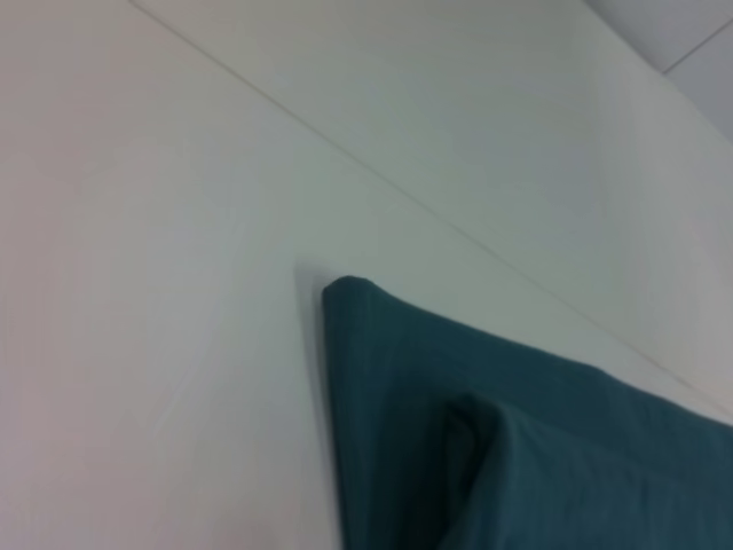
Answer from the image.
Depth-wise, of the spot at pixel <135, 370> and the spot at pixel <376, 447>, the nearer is the spot at pixel <135, 370>.
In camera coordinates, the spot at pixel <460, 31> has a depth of 52.4cm.
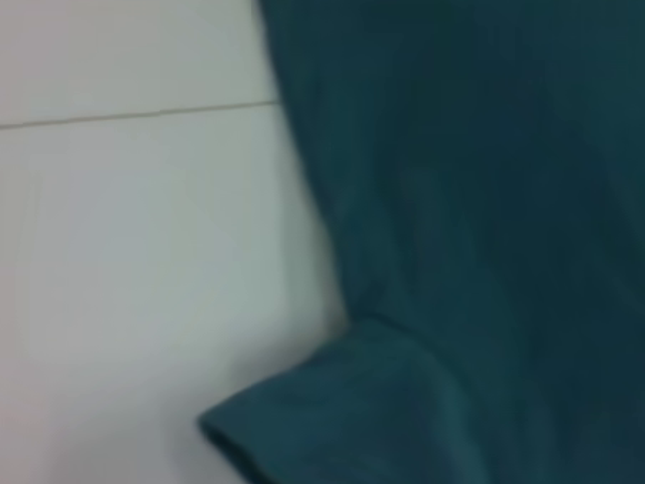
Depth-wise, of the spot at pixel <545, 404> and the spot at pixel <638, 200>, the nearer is the spot at pixel <545, 404>.
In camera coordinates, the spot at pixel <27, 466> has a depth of 28.9cm.
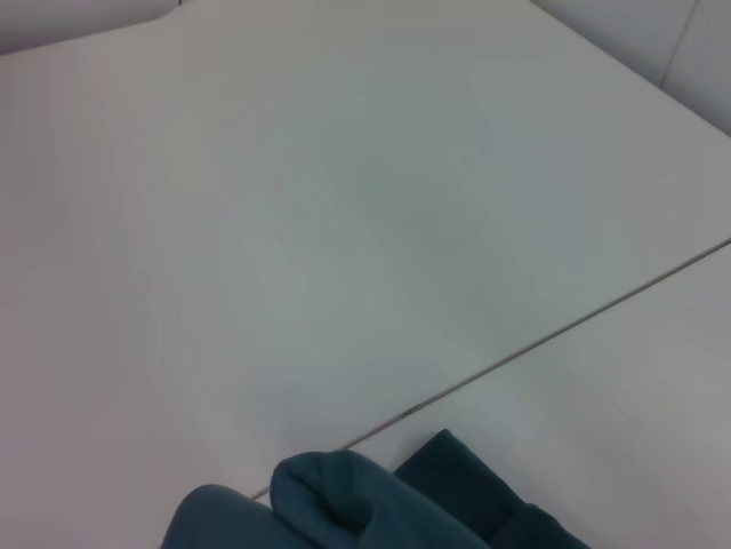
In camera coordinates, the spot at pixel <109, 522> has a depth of 41.5cm.
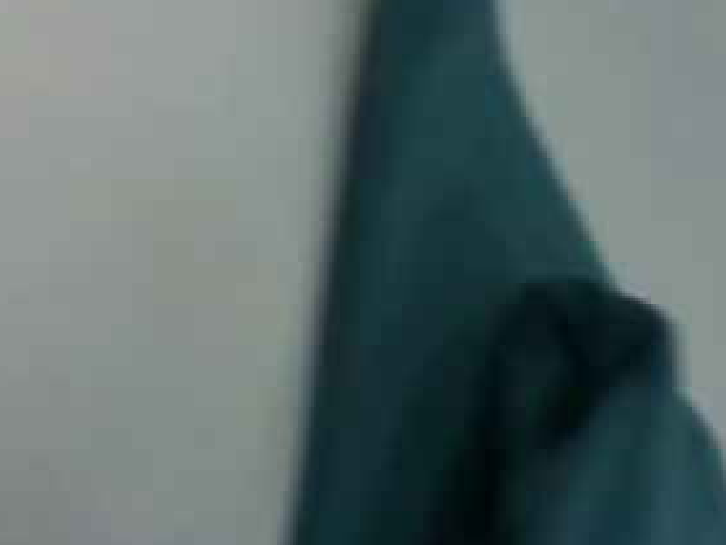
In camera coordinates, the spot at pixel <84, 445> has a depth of 16.9cm.
